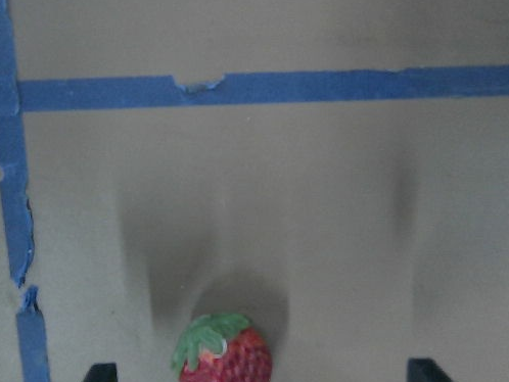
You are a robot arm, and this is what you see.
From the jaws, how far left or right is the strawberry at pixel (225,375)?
1.1 cm to the left.
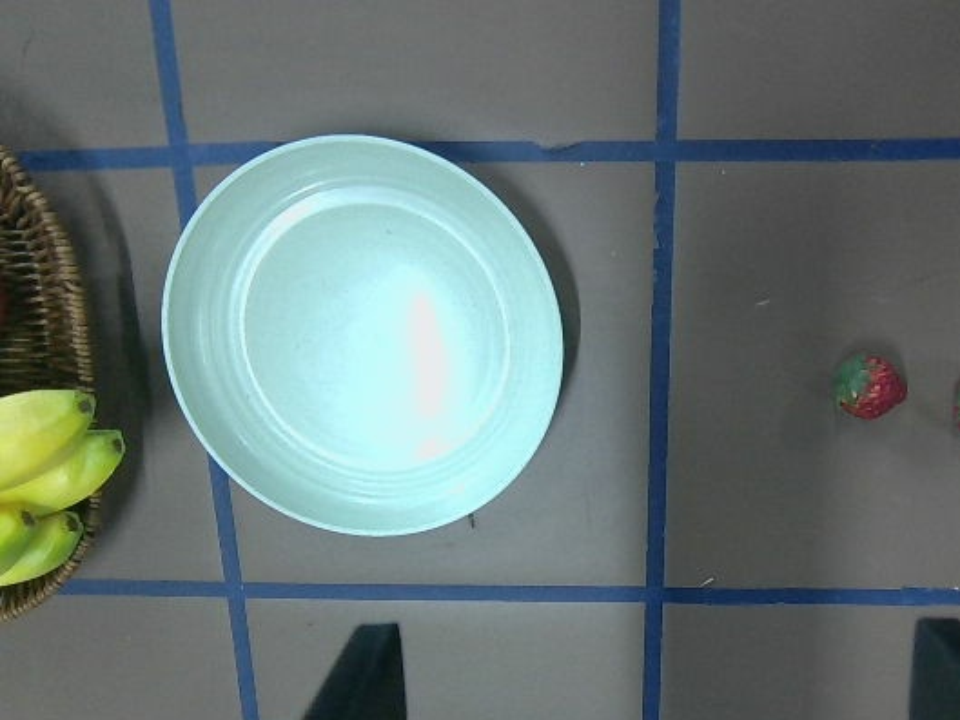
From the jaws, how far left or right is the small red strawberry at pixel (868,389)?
11.4 cm to the right.
